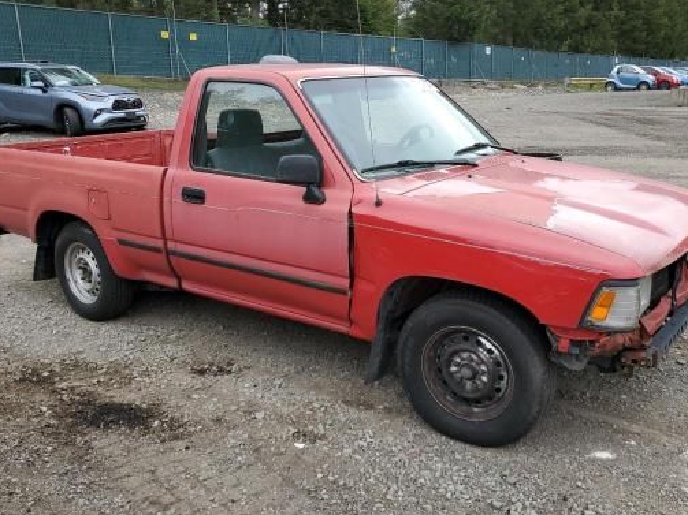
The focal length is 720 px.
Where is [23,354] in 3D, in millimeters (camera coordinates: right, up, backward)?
(-2102, -637, -4814)

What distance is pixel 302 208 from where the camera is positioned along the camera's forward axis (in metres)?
3.87

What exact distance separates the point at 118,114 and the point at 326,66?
1292 cm

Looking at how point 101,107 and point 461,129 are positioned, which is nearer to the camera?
point 461,129

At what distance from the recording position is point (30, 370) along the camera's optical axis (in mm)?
4554

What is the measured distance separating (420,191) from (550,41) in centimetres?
6881

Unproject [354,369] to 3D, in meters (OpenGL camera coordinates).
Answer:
(0.07, -0.69, -4.45)

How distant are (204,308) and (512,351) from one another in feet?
9.72

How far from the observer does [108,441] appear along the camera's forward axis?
3695mm

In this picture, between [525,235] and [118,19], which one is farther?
[118,19]

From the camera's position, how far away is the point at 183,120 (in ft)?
15.0

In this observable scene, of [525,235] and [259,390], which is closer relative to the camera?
[525,235]

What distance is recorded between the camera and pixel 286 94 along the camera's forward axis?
4.08 m

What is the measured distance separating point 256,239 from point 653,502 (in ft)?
7.87

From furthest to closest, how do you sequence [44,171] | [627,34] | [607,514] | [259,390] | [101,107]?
[627,34], [101,107], [44,171], [259,390], [607,514]

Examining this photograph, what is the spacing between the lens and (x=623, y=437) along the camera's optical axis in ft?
11.9

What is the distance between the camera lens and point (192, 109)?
180 inches

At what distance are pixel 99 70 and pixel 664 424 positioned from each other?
26.1 metres

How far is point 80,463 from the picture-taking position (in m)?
3.50

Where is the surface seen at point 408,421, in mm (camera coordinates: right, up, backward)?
(338, -862, -3811)

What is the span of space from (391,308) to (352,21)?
4569 cm

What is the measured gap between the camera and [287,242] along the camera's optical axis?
3987mm

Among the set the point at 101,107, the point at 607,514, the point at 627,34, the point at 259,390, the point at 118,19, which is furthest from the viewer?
the point at 627,34
